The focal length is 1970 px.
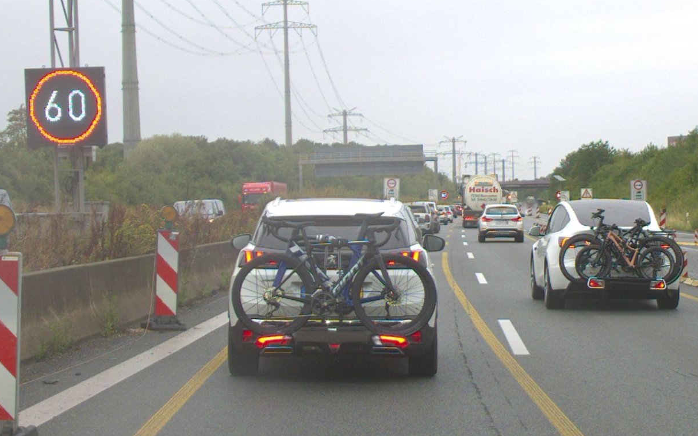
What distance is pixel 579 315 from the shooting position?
1059 inches

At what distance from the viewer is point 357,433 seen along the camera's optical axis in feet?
42.7

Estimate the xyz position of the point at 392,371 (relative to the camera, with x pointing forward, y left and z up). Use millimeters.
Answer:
(15567, -341, -1207)

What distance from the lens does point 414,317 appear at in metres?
16.3

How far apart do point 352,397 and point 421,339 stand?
0.73 m

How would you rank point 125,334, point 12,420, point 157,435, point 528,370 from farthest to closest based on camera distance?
1. point 125,334
2. point 528,370
3. point 157,435
4. point 12,420

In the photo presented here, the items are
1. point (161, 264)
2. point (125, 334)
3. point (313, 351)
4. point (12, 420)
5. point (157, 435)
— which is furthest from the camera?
point (161, 264)

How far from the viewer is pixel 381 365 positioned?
1565 centimetres

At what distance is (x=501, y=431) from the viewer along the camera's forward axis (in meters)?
13.3

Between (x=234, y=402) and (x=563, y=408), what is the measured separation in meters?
2.54

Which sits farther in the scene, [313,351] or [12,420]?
[313,351]

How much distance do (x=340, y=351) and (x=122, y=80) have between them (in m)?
12.9

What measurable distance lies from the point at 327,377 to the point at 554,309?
13053 mm

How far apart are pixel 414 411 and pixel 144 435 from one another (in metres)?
2.44

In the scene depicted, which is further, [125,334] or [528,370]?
[125,334]

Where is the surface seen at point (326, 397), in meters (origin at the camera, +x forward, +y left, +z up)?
(15.56, 0.18, -1.41)

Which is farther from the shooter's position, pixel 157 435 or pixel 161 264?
pixel 161 264

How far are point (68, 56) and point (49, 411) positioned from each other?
1425 cm

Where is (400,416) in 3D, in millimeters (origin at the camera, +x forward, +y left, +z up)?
(13978, -364, -1404)

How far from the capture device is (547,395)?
15715mm

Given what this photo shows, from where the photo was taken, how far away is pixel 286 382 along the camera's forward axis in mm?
16177

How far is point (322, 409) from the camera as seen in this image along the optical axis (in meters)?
14.5

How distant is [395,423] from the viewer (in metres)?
13.6
